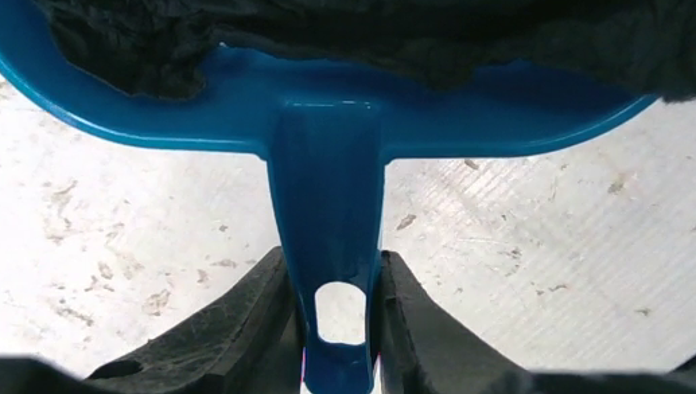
Less than 19 centimeters between the lens and pixel column 213, row 361? Yes or no? -> yes
Less than 20 centimeters between the lens and pixel column 19, row 18? Yes or no? -> yes
Less than 60 centimeters between the lens and pixel column 591, row 194? Yes or no? -> yes
Less than 20 centimeters between the lens and pixel column 73, row 82? Yes or no? -> yes
Less than 21 centimeters between the lens and pixel column 333, row 348? Yes or no? -> yes
Less than 20 centimeters between the lens and pixel column 610, row 316? Yes or no? -> no
Find the distance between pixel column 158, row 369 and the camera. Give it in cm. -> 7.6
